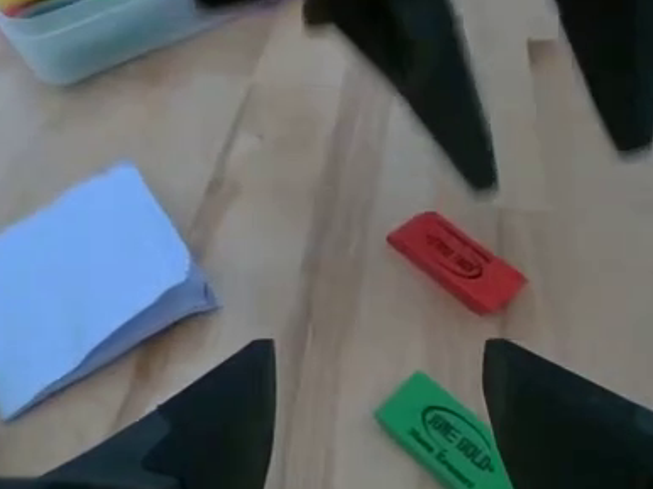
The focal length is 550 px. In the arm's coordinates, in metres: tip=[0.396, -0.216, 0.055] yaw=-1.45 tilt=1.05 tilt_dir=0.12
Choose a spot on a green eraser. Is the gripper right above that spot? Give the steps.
Green eraser: at (432, 425)
Spot straight below the gripper: (367, 470)
Offset right in the image: about 0.020 m
Offset up in the image: about 0.012 m
Image right, in the arm's axes = (cos(yaw), sin(yaw)) = (cos(-1.45), sin(-1.45)) = (0.121, -0.993)
Image up, in the arm's axes = (-sin(yaw), cos(yaw)) = (0.993, 0.121)
Move = offset right * image right + offset up * image up = 0.020 * (0.121, -0.993) + 0.012 * (0.993, 0.121) = (0.014, -0.018) m
New position = tip + move = (0.396, -0.216) + (0.014, -0.018) = (0.410, -0.234) m
Distance to move = sqrt(0.014^2 + (-0.018)^2) = 0.023 m
Lined up (within 0.02 m)? 0.023 >= 0.02, so no
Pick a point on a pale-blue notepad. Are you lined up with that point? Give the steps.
Pale-blue notepad: at (85, 280)
Spot straight below the gripper: (367, 470)
Offset right in the image: about -0.094 m
Offset up in the image: about 0.063 m
Image right, in the arm's axes = (cos(yaw), sin(yaw)) = (cos(-1.45), sin(-1.45)) = (0.121, -0.993)
Image up, in the arm's axes = (-sin(yaw), cos(yaw)) = (0.993, 0.121)
Move = offset right * image right + offset up * image up = -0.094 * (0.121, -0.993) + 0.063 * (0.993, 0.121) = (0.051, 0.101) m
New position = tip + move = (0.396, -0.216) + (0.051, 0.101) = (0.447, -0.115) m
Distance to move = sqrt(0.051^2 + 0.101^2) = 0.113 m
Lined up (within 0.02 m)? 0.113 >= 0.02, so no
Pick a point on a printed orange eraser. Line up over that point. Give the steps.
Printed orange eraser: at (469, 271)
Spot straight below the gripper: (367, 470)
Offset right in the image: about 0.038 m
Offset up in the image: about 0.067 m
Image right, in the arm's axes = (cos(yaw), sin(yaw)) = (cos(-1.45), sin(-1.45)) = (0.121, -0.993)
Image up, in the arm's axes = (-sin(yaw), cos(yaw)) = (0.993, 0.121)
Move = offset right * image right + offset up * image up = 0.038 * (0.121, -0.993) + 0.067 * (0.993, 0.121) = (0.071, -0.030) m
New position = tip + move = (0.396, -0.216) + (0.071, -0.030) = (0.467, -0.246) m
Distance to move = sqrt(0.071^2 + (-0.030)^2) = 0.077 m
Lined up before the move (within 0.02 m)? 0.077 >= 0.02, so no
